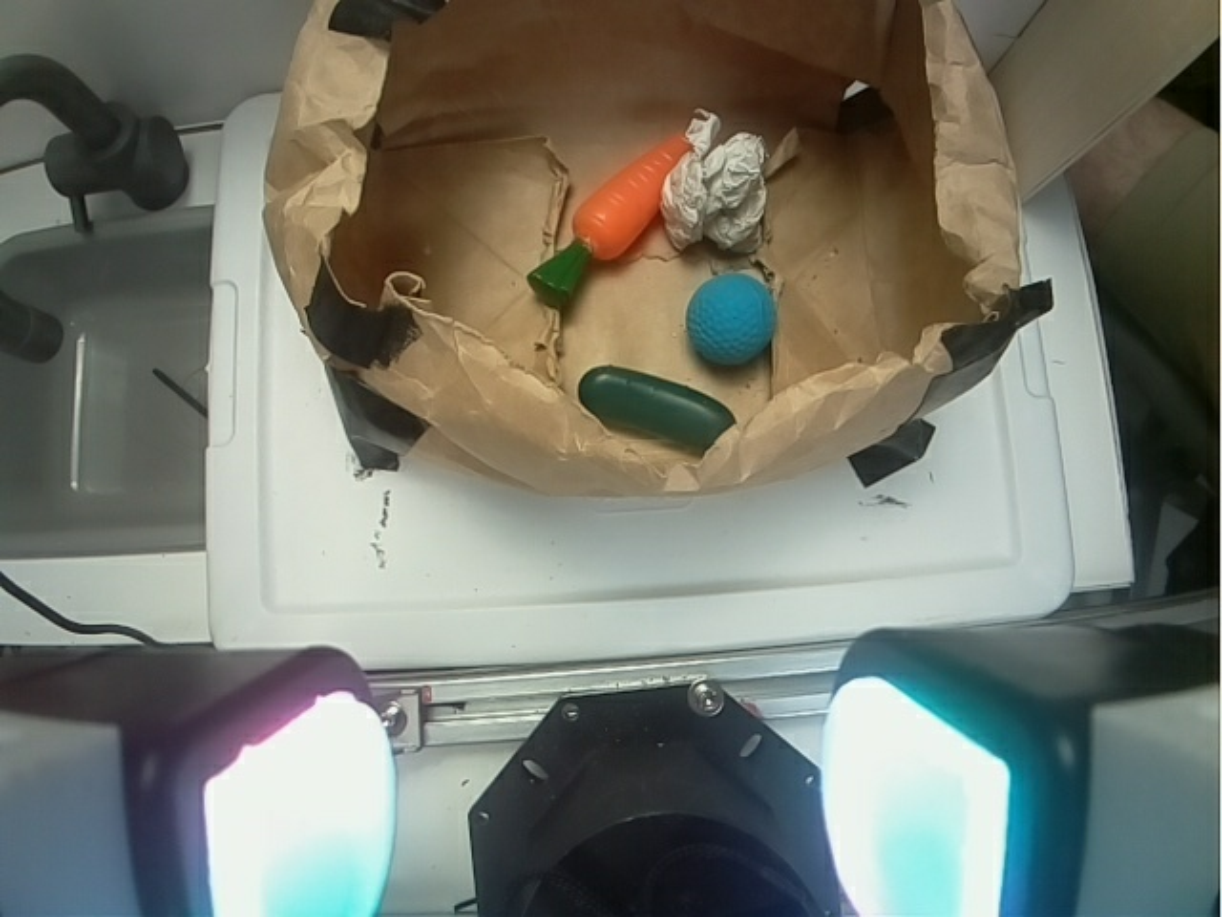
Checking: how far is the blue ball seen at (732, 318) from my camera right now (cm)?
Close to 26.9 cm.

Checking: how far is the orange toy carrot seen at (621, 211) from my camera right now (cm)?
Close to 28.0 cm.

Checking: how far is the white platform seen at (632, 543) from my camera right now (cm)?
Close to 28.7 cm.

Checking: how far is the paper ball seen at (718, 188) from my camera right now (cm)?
Close to 26.3 cm.

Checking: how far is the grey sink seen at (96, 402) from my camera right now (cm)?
Close to 41.1 cm.

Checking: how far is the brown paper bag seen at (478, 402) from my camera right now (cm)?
Close to 17.4 cm.

